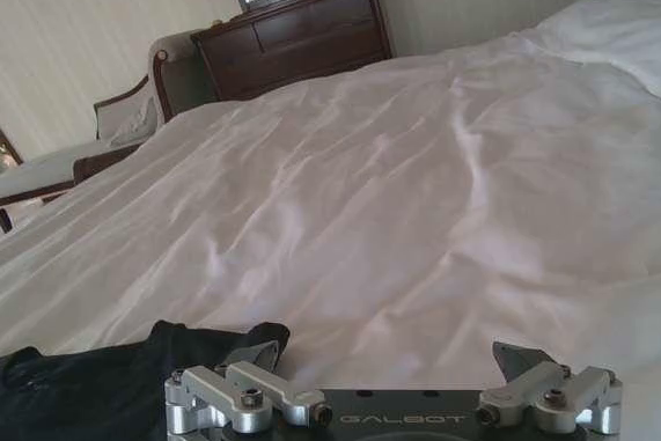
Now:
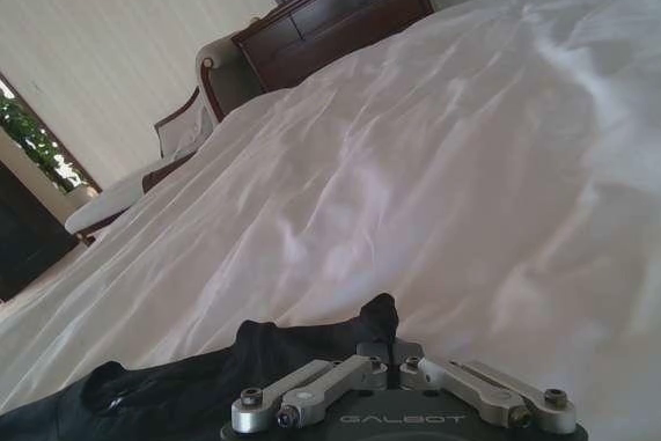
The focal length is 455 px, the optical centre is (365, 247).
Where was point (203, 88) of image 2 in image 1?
[153, 79]
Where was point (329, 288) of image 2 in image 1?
[239, 305]
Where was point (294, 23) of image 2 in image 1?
[256, 34]
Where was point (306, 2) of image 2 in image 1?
[270, 17]
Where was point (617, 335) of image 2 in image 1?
[428, 366]
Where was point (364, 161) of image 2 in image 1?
[289, 198]
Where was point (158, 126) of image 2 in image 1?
[97, 106]
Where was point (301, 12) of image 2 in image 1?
[265, 24]
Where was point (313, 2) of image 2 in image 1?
[277, 18]
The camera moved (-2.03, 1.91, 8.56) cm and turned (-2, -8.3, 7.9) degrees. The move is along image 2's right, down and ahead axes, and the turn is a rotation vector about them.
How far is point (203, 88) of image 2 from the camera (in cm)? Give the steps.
In image 1: (153, 79)
Lens distortion: small
Without the rotation = (153, 79) rotated by (2, 8.3, -7.9) degrees = (206, 96)
Parallax in y = 96 - 88 = 8 px, too small to triangulate
Depth ≈ 267.7 cm
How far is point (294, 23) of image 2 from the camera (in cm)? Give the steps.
In image 1: (256, 34)
Lens distortion: small
Without the rotation = (256, 34) rotated by (2, 8.3, -7.9) degrees = (294, 33)
Parallax in y = 33 - 23 = 10 px
Pixels from centre = 33 - 247 = -214 px
Depth = (focal length × move down - pixels from centre × move ahead) / parallax = (455 × 1.91 - (-214) × 8.56) / 10 = (869.05 - (-1831.84)) / 10 = 2700.89 / 10 = 270.1 cm
